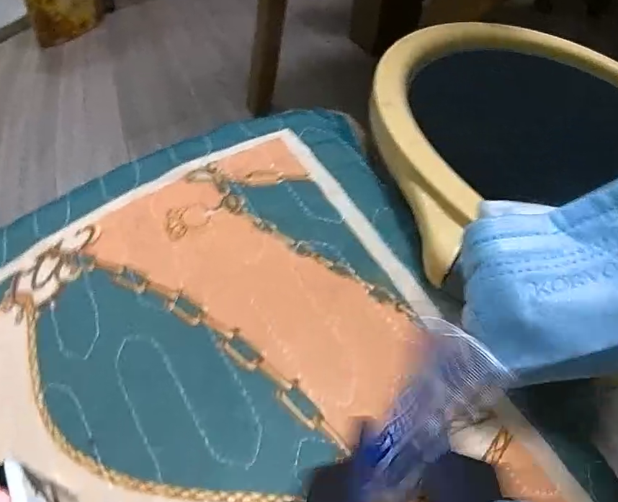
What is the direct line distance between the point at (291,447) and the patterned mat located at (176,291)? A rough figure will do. 7 centimetres.
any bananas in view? no, none visible
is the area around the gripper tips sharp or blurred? motion blurred
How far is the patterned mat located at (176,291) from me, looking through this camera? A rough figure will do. 16 centimetres.
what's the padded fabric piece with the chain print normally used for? It's normally used as a soft pad or cover for sitting or resting on.
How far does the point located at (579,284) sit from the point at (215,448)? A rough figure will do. 12 centimetres.
